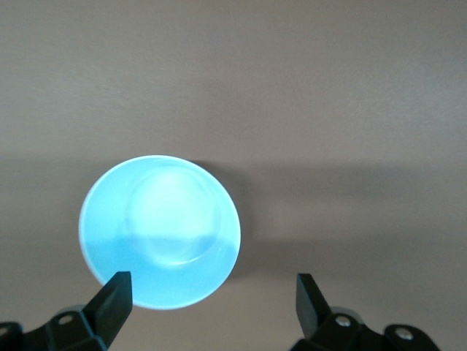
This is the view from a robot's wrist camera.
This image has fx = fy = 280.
- the blue bowl located at (159, 231) depth estimate: 25 centimetres.
- left or right the blue bowl located at (159, 231): Left.
